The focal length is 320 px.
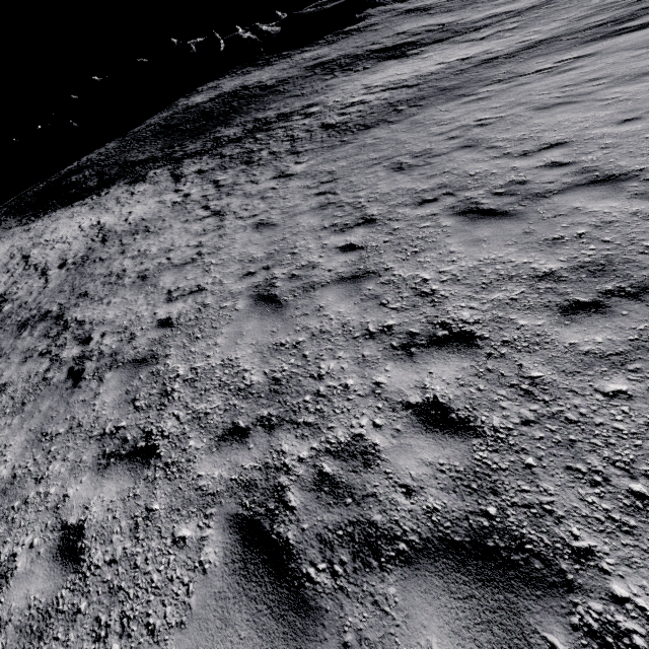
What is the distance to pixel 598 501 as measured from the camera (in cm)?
224

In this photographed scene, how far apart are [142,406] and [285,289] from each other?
2996 mm

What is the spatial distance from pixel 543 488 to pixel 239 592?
2489 millimetres

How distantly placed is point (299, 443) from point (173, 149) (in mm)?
32957

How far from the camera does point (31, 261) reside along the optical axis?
16984 mm

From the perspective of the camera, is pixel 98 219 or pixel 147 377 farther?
pixel 98 219

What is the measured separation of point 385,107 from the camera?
15.7m

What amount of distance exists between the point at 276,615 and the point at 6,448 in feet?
18.5

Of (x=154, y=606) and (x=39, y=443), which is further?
(x=39, y=443)

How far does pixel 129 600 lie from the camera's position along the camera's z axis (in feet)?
9.34

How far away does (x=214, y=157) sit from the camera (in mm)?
21453

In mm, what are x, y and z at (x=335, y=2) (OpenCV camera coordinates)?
(1860, -56245, 56688)

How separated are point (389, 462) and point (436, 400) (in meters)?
0.79

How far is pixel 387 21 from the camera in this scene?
140ft

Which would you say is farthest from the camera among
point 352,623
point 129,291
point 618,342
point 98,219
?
point 98,219

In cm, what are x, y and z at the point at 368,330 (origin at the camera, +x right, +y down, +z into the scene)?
(60, 8, 441)

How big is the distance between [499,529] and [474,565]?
31cm

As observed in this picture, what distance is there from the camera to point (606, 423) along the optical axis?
258cm

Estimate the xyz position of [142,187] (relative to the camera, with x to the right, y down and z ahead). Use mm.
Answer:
(-12262, -9256, 21859)

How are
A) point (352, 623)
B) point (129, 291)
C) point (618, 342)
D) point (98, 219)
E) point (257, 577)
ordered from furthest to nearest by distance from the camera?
point (98, 219) > point (129, 291) > point (618, 342) > point (257, 577) > point (352, 623)

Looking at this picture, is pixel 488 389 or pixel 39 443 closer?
pixel 488 389

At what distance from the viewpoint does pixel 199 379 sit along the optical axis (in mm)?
4895

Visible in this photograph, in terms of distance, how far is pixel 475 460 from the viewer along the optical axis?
2.72 meters
